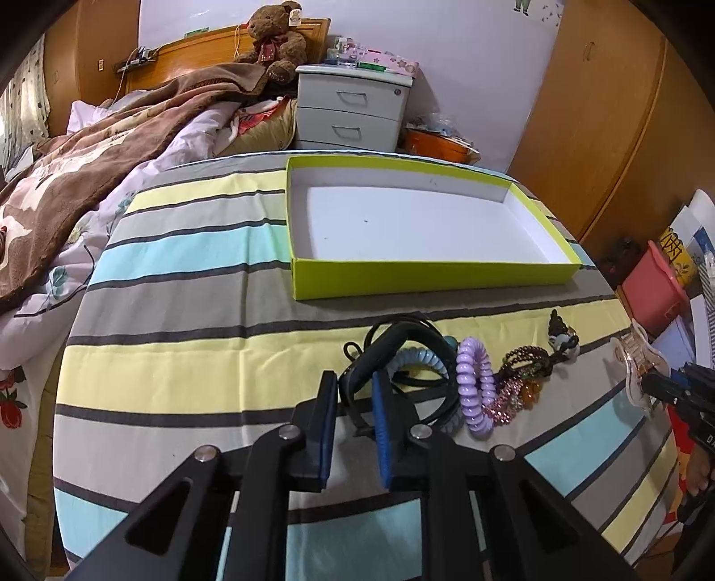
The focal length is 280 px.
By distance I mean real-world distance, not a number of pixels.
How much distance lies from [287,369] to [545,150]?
1254 mm

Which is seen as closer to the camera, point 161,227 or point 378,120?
point 161,227

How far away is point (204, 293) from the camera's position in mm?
164

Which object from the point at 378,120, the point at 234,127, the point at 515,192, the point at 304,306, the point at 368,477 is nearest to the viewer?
the point at 368,477

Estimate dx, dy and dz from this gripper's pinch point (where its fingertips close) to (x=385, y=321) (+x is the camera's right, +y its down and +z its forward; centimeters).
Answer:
(2.1, -2.6, 4.0)

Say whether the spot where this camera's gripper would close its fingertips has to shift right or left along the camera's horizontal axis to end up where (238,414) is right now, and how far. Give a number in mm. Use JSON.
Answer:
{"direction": "left", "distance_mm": 58}

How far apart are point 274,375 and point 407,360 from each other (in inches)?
2.92

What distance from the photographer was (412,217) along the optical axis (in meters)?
0.245

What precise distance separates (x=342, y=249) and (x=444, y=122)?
1282 millimetres

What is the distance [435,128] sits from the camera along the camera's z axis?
3.499ft

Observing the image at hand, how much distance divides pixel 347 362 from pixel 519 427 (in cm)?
11.7

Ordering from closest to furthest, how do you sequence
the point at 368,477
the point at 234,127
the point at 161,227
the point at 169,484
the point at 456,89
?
the point at 169,484, the point at 368,477, the point at 161,227, the point at 234,127, the point at 456,89

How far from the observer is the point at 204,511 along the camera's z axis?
1.81 inches

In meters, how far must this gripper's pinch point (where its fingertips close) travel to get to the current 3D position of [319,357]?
0.028

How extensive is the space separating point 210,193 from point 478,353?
0.275 metres

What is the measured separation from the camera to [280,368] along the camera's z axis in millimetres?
143

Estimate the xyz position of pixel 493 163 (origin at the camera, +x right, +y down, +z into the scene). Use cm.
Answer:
(76.4, -78.3, 120.5)

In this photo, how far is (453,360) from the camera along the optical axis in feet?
0.460

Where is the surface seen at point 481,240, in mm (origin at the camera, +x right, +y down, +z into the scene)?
(127, -66, 244)

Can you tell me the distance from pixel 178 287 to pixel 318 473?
0.161 metres

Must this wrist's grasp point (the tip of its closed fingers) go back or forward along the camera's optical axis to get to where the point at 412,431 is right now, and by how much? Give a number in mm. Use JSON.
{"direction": "back", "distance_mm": 52}

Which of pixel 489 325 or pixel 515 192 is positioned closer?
pixel 489 325

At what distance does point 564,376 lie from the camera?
16.4 centimetres

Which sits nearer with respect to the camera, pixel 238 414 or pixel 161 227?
pixel 238 414

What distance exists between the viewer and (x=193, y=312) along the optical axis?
0.154 meters

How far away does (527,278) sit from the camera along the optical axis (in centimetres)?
20.5

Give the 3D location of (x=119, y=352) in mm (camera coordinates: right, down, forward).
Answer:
(-149, 29, 127)
